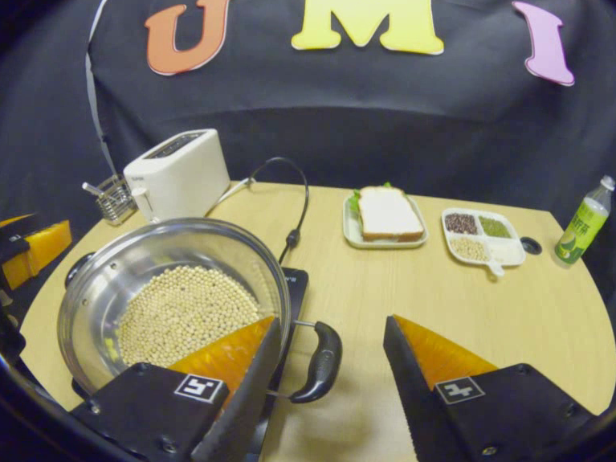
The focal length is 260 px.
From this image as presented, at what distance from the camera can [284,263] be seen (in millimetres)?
420

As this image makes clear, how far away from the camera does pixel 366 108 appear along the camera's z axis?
1.776 feet

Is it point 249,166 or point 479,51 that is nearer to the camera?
point 479,51

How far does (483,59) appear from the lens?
0.37 meters

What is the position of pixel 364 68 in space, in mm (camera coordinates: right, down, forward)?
(120, -424, 478)

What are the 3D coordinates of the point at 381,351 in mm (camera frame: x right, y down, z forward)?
(88, 173, 284)

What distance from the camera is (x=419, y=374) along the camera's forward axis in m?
0.08

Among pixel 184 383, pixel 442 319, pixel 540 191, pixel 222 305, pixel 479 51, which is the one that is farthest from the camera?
pixel 540 191

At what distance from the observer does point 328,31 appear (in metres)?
0.43

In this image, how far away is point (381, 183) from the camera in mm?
673

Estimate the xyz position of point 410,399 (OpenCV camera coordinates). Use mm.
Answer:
(40, 80, 80)

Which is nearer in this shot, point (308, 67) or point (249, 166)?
point (308, 67)

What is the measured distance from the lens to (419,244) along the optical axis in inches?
16.28

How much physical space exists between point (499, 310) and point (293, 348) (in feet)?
1.01

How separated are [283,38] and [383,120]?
34.1 centimetres

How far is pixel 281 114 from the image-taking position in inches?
22.78

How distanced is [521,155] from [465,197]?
0.23 metres

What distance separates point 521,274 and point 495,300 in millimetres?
98

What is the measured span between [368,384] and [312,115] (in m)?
0.62

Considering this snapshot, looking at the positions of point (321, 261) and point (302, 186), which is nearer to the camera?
point (321, 261)

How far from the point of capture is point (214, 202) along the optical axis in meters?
0.55

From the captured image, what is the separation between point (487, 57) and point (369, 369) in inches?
29.71

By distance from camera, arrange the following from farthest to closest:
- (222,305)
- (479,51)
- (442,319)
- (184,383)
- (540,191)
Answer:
(540,191), (479,51), (442,319), (222,305), (184,383)
